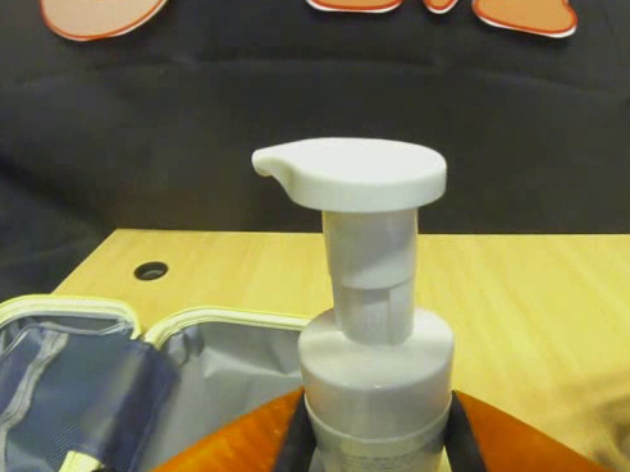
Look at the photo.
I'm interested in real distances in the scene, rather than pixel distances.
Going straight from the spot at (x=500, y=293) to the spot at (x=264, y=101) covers 46 cm.
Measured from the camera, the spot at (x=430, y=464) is 12 cm away.
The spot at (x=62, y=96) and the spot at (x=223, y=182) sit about 34 cm from each other.
